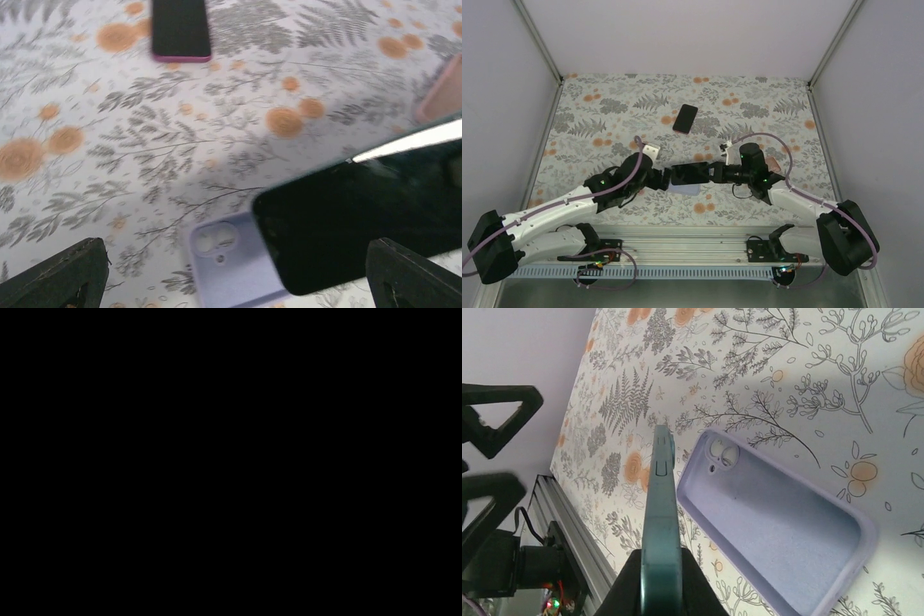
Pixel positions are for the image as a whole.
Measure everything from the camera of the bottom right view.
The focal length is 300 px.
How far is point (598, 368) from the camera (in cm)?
53.9
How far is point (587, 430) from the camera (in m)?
0.52
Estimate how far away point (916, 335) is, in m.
0.15
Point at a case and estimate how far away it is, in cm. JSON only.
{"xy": [772, 528], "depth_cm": 19.8}
